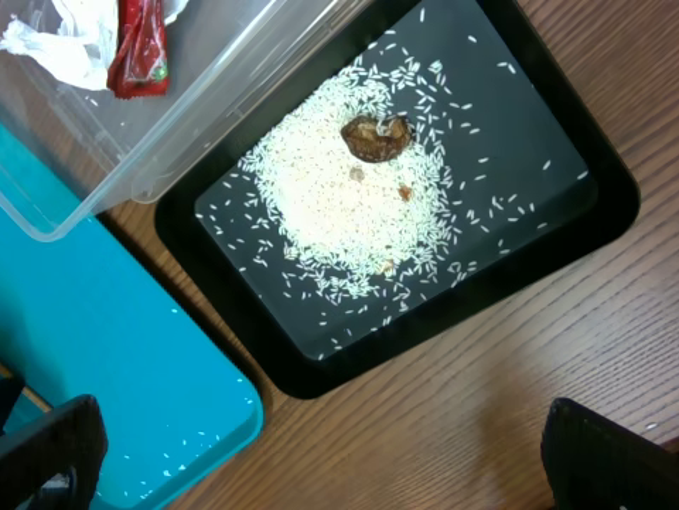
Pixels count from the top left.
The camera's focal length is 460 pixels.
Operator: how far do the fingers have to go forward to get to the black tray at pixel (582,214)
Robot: 20.3 centimetres
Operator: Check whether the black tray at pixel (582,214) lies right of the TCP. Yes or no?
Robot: Yes
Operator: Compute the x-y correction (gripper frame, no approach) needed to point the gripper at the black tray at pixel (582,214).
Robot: 16.4 centimetres right; 2.7 centimetres down
